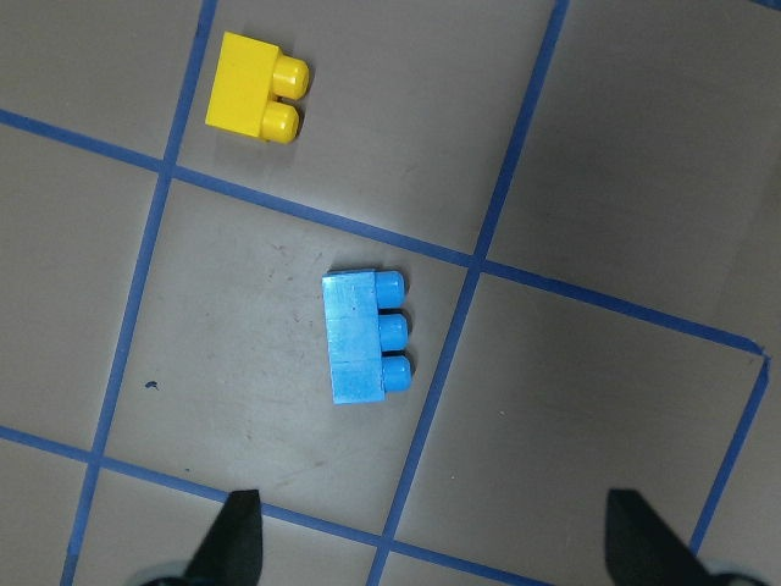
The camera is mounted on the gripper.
To land the fingertips on the yellow block, translate the gripper 11 cm left, 18 cm up and 24 cm forward.
